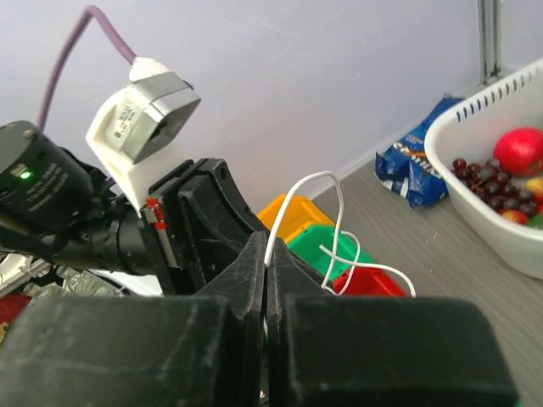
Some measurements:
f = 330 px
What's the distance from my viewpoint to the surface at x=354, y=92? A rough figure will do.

71 cm.

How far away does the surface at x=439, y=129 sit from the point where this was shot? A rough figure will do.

51 cm.

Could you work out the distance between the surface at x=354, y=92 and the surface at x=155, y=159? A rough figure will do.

61 cm.

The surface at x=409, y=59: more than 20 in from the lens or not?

Yep.

